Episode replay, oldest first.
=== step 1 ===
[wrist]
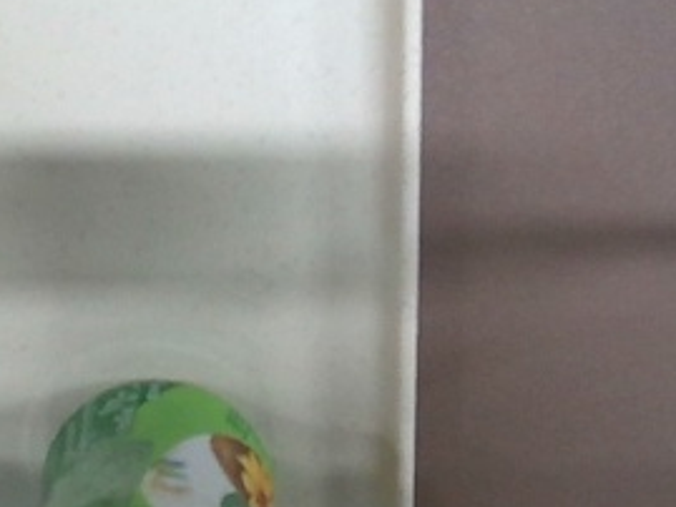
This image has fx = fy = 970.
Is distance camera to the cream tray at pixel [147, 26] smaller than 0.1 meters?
No
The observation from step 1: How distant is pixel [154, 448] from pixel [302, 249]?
Approx. 0.052 meters
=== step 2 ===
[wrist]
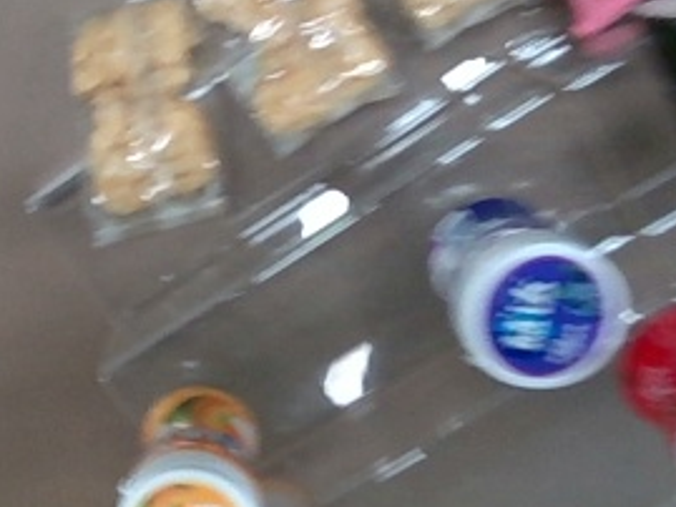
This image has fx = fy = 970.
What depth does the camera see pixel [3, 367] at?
Approx. 0.518 meters
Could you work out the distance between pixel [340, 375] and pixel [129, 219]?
Approx. 0.152 meters
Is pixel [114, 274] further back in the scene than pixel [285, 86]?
Yes
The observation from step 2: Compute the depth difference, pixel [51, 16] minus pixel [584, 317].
Approx. 0.124 meters
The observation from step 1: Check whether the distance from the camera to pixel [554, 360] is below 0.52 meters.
Yes
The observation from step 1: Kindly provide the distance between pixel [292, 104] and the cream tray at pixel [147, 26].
Approx. 0.033 meters
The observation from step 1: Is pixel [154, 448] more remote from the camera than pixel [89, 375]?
No
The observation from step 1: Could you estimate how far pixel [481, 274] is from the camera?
Approx. 0.211 meters
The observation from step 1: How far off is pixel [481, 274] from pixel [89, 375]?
Approx. 0.087 meters
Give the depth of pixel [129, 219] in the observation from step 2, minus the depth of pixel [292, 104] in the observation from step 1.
0.250 meters
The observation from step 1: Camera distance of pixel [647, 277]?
Approx. 0.214 meters
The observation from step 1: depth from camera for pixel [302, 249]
Approx. 0.204 meters
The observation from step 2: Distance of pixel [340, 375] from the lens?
Approx. 0.529 meters
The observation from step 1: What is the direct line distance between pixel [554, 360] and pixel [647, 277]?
Approx. 0.026 meters
